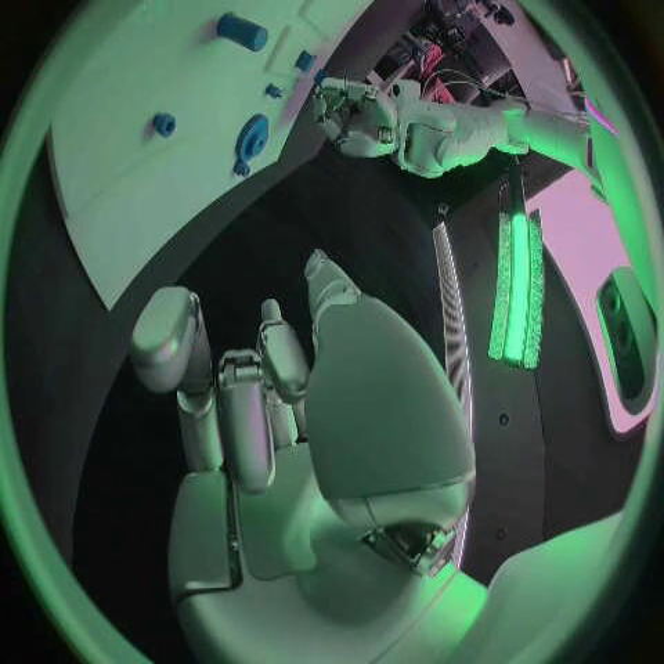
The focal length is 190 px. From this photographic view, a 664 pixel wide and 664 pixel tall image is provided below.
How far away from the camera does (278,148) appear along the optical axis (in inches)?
12.36

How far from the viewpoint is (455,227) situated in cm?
203.8

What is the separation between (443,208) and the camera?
2.225 meters

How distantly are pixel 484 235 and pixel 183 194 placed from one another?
8.289 ft

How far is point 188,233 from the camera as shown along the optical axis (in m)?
0.232

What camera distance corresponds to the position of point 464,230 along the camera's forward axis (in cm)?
187.8

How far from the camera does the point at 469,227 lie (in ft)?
5.911

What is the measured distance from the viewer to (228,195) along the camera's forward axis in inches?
11.15

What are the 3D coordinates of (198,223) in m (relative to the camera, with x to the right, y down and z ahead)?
(-0.208, -0.142, 0.244)

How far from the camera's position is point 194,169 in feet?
0.497

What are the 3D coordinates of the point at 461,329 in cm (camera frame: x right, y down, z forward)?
(125.0, -1.3, 146.3)

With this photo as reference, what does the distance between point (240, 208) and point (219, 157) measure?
0.193m

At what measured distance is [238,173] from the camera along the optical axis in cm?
23.0

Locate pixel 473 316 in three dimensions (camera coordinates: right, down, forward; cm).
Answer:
(136.0, -11.5, 140.3)
